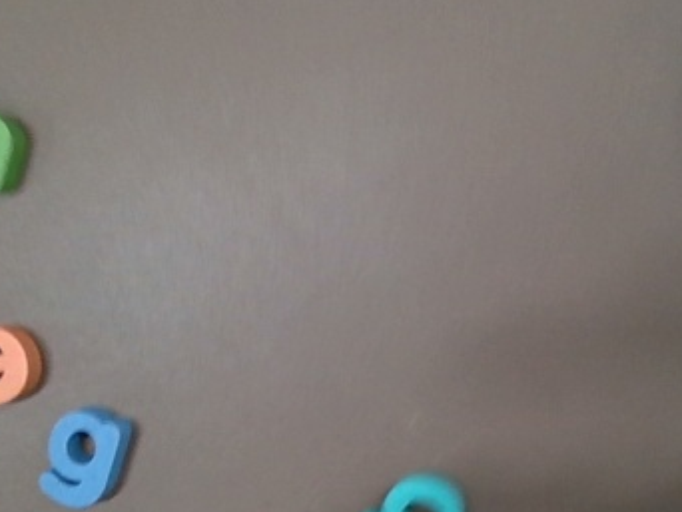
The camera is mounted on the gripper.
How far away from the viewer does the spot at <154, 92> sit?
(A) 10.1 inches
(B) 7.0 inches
(A)

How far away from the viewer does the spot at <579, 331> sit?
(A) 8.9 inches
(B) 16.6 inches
(A)

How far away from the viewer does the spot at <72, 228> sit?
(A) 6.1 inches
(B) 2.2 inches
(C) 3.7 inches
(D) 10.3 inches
(D)

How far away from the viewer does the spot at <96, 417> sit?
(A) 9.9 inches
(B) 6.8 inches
(A)

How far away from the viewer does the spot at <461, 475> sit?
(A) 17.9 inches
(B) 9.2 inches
(B)

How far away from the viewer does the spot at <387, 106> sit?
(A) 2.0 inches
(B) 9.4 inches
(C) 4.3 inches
(B)

